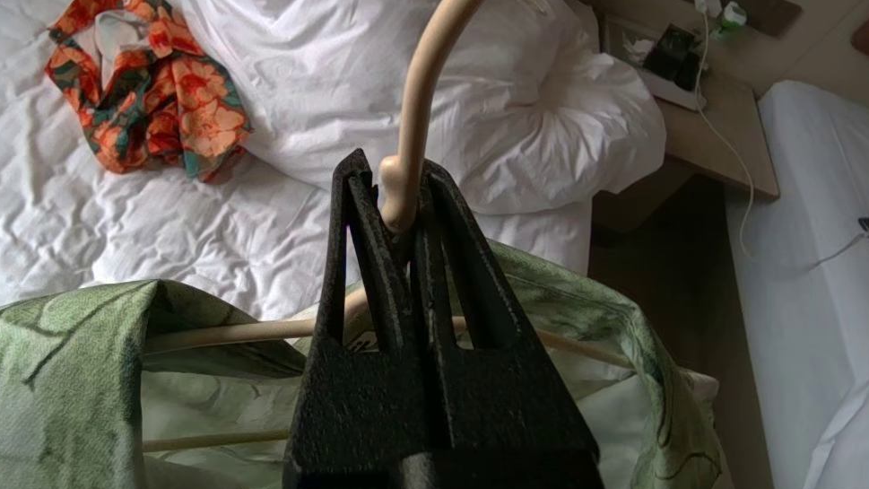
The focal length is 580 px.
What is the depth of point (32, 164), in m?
0.858
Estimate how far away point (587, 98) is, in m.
1.044
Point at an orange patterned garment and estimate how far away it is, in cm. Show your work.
Location: (160, 112)
Edge pixels: (85, 134), (196, 43)
Span in pixels = √((196 - 85)² + (134 - 43)²) = 144 px
Physical span ≈ 22.5 cm
Distance from the camera = focal length × physical span / span in pixels = 580 × 22.5 / 144 = 90.6 cm
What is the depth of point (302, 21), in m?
0.848
